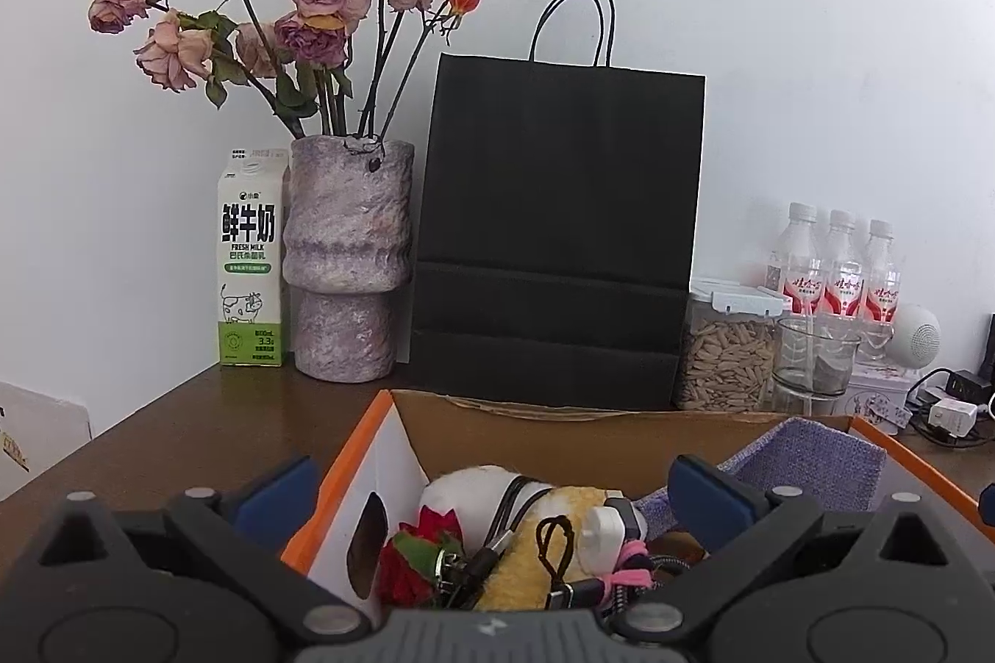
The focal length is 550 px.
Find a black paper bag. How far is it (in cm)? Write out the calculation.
Pixel: (562, 175)
Edges: (420, 220), (691, 246)
Apparent size = sqrt((691 - 420)^2 + (246 - 220)^2) = 272 px
Physical size ≈ 25.2 cm
Distance = focal length * physical size / apparent size = 550 * 25.2 / 272 = 51.0 cm
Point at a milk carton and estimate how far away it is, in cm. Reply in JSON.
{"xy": [251, 191], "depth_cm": 52.1}
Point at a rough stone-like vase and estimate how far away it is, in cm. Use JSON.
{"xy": [349, 231], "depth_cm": 49.4}
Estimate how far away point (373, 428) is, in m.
0.283
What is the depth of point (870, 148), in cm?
55.1
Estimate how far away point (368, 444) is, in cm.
27.0
